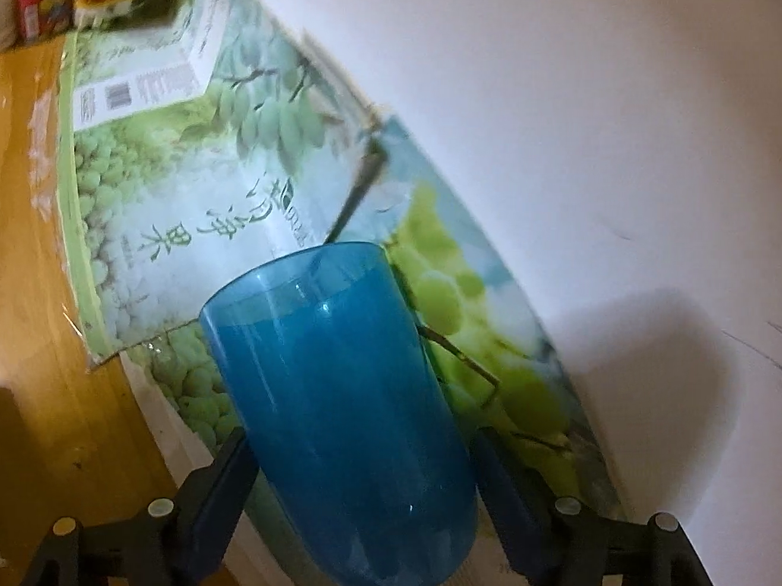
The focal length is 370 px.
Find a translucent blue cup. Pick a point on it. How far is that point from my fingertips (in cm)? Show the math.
Where the fingertips would meet: pixel (368, 437), depth ≈ 12.9 cm
Translucent blue cup: pixel (328, 377), depth ≈ 9.0 cm
Forward = object depth - fingertip depth = 9.0 - 12.9 = -3.9 cm
Right of the fingertips ≈ -1.0 cm
Down from the fingertips ≈ -2.6 cm
Straight-line distance = sqrt(forward^2 + right^2 + down^2) = sqrt((-3.9)^2 + (-1.0)^2 + (-2.6)^2) = 4.8 cm
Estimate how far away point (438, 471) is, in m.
0.093
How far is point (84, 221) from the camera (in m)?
0.141
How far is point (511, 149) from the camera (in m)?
0.074
